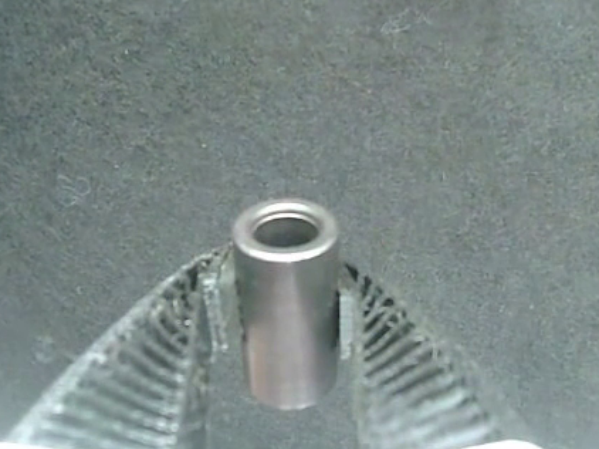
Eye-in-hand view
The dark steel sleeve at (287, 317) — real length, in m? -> 0.041
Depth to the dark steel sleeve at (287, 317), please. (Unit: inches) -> 4.6
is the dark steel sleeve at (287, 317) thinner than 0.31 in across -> No
